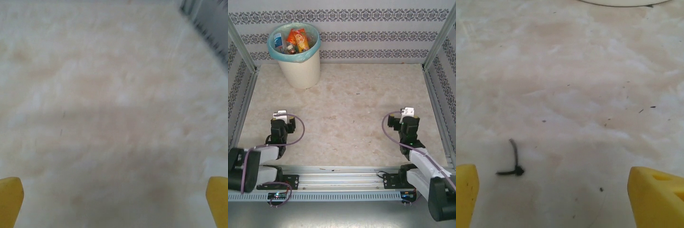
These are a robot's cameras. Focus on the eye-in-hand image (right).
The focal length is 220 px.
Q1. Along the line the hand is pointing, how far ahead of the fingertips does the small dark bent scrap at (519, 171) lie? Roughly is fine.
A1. 5 centimetres

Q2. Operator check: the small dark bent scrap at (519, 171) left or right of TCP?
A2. Left

